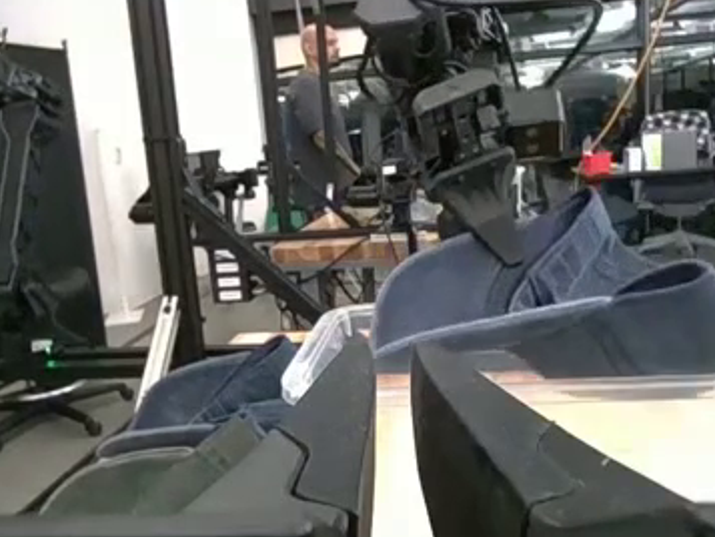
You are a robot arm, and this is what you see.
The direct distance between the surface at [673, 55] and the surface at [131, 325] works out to 370.7 centimetres.
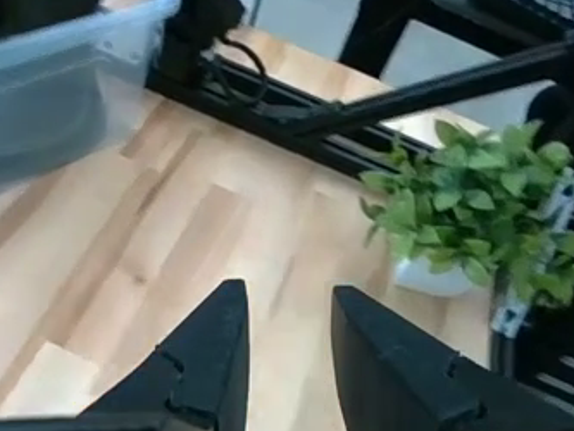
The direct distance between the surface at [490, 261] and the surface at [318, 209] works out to 16.9 centimetres.
